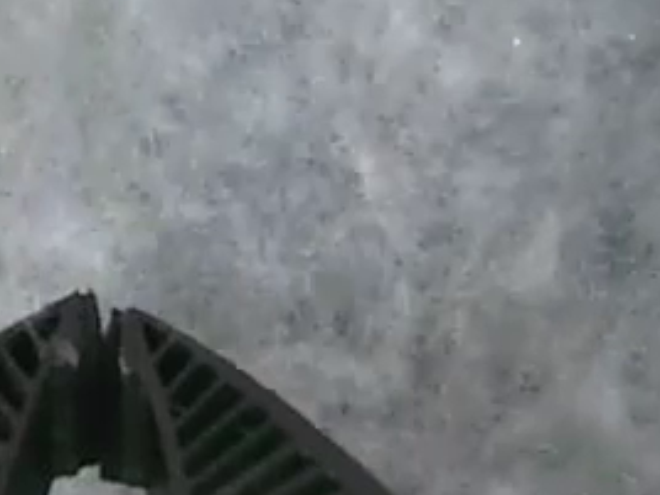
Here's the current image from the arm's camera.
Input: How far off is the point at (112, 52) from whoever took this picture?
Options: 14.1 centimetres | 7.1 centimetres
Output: 14.1 centimetres
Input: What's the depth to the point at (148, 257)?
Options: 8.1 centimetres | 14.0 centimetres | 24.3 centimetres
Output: 14.0 centimetres
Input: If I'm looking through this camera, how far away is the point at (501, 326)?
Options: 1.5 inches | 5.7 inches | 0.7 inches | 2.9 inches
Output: 5.7 inches
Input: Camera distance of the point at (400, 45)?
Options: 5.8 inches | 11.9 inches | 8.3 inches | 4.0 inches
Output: 5.8 inches
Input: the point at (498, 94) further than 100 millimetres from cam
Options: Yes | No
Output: Yes
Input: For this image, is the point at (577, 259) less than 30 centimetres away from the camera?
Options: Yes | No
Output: Yes
